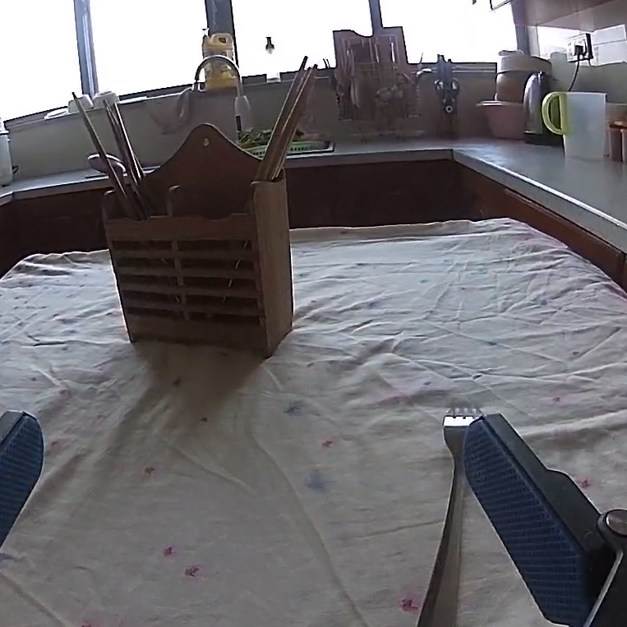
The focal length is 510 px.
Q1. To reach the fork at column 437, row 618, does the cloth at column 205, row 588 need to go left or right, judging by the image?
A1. Right

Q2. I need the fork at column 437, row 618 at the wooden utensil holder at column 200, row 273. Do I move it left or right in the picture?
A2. Left

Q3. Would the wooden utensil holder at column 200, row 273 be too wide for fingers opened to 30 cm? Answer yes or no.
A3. No

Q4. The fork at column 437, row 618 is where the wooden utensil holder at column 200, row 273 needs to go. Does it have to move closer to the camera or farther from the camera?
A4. Closer

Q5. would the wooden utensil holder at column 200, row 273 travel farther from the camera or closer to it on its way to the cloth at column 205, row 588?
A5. Closer

